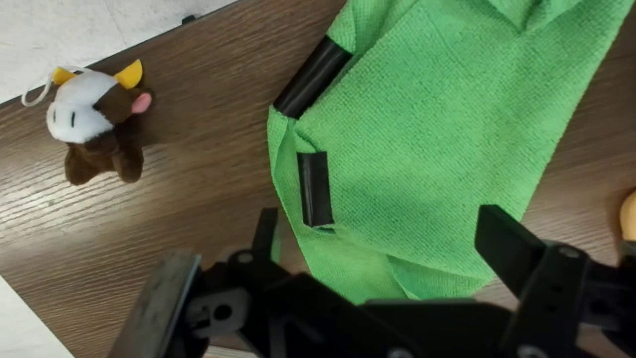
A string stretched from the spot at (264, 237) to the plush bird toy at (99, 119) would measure 13.2 cm.
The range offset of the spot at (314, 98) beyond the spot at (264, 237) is 8.1 cm.
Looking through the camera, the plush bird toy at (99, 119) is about 19.7 cm away.
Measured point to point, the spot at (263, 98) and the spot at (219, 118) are 3.0 cm apart.
